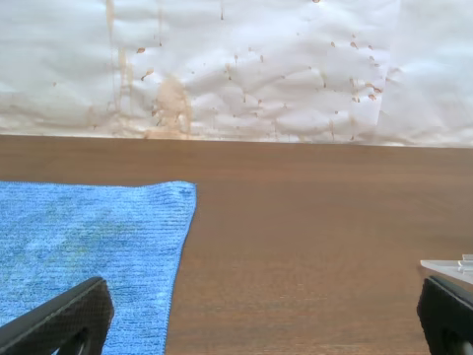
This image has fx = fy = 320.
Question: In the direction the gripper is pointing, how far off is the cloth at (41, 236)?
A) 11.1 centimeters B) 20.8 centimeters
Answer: B

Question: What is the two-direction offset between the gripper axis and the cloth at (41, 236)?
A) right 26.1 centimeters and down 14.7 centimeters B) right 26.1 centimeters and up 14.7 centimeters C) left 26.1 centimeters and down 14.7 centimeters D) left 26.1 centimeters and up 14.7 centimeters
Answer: C

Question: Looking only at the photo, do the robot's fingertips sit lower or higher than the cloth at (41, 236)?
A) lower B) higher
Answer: A

